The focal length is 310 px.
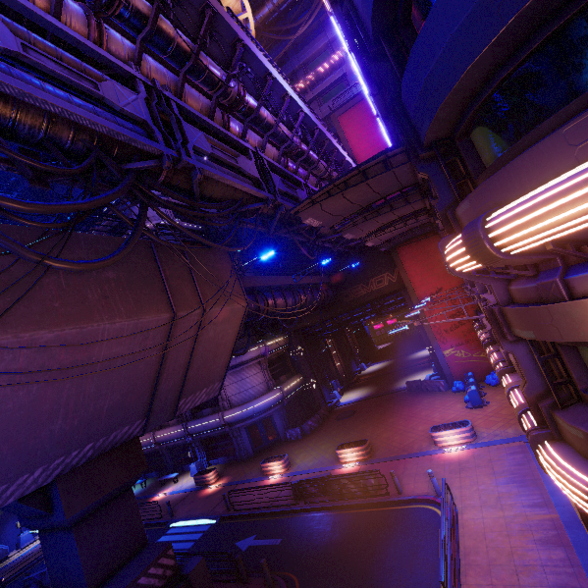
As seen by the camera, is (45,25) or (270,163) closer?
(45,25)

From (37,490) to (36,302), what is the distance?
594cm

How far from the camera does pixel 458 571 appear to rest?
9.96m

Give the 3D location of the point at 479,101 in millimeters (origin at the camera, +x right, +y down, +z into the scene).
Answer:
(3360, -3495, 5777)

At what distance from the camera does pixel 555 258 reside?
5.22 meters

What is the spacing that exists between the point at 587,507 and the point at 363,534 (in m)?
10.8

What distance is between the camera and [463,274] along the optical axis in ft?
24.2

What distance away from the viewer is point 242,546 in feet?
52.2

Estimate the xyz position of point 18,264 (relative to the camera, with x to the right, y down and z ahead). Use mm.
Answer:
(-6329, -674, 7056)

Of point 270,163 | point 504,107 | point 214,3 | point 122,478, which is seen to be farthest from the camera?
point 270,163

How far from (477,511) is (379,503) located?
4.43m

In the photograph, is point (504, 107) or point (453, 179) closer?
point (504, 107)

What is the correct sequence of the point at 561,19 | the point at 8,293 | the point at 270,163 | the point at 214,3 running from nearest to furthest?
the point at 561,19
the point at 8,293
the point at 214,3
the point at 270,163

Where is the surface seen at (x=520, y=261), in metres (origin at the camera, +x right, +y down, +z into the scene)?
(3.79, -0.54, 5.35)

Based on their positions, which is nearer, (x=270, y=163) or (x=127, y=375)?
(x=127, y=375)

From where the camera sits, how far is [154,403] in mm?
11334

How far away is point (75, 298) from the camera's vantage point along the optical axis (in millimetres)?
7844

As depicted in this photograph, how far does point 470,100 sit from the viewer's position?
591 centimetres

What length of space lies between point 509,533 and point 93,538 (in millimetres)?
13380

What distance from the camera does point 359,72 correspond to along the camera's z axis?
471 inches

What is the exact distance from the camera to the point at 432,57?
5.74m

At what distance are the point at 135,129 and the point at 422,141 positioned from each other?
6.99m

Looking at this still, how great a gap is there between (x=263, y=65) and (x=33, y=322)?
11.4 m
